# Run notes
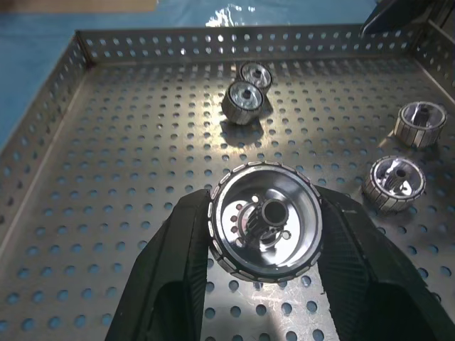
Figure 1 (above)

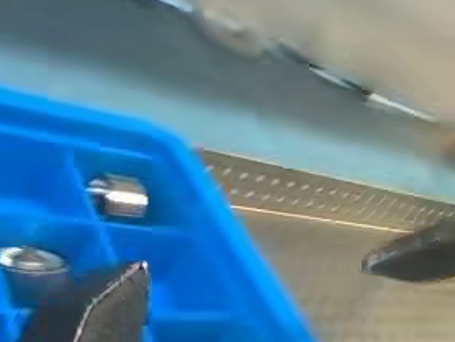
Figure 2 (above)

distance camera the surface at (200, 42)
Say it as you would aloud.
Seventy-one centimetres
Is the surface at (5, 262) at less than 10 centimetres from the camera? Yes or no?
No
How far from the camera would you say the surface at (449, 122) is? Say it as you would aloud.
Ninety-nine centimetres
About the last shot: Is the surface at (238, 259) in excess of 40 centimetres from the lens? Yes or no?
No
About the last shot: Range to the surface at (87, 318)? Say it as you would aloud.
Eight centimetres
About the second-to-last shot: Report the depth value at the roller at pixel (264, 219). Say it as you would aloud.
Eight centimetres
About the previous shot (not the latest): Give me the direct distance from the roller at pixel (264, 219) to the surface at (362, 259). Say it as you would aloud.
Three centimetres
